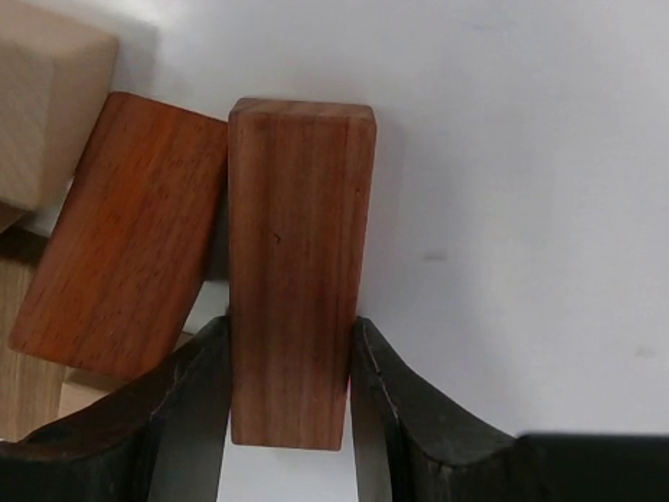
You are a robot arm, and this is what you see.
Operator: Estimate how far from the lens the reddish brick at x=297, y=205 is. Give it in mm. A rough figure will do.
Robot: 118 millimetres
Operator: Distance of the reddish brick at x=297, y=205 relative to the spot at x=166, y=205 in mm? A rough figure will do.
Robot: 29 millimetres
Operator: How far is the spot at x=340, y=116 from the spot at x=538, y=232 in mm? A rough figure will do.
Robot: 60 millimetres
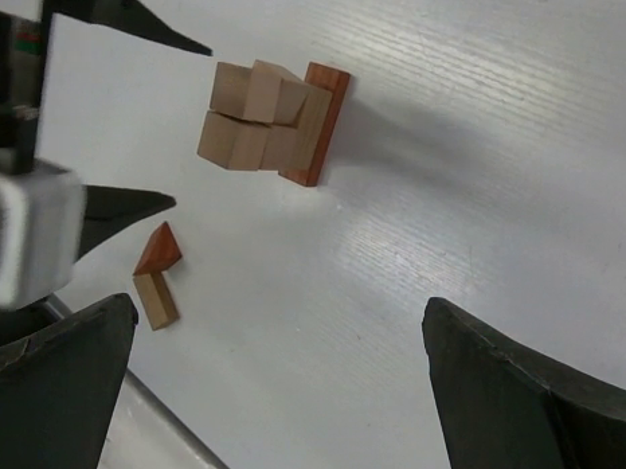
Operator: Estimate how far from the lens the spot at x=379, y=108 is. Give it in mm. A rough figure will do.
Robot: 381 millimetres
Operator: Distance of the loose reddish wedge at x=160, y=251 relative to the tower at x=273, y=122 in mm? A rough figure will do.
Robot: 211 millimetres
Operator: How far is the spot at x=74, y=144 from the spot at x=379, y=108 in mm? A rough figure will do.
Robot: 394 millimetres
